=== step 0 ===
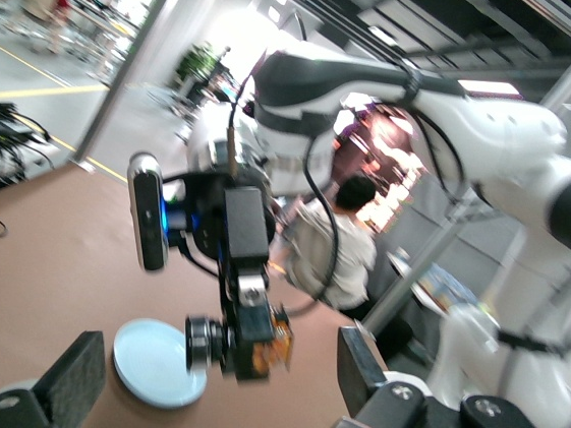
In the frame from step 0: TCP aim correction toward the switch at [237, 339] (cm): right 0.1 / down 7.7
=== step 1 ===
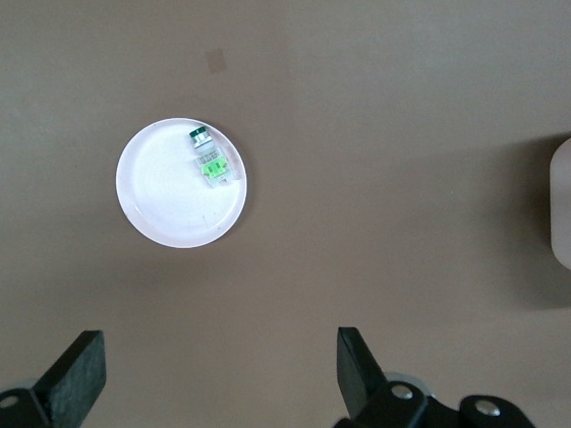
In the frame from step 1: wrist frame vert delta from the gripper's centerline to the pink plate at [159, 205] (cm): up 0.2
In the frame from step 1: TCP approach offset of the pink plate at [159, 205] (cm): 41.1
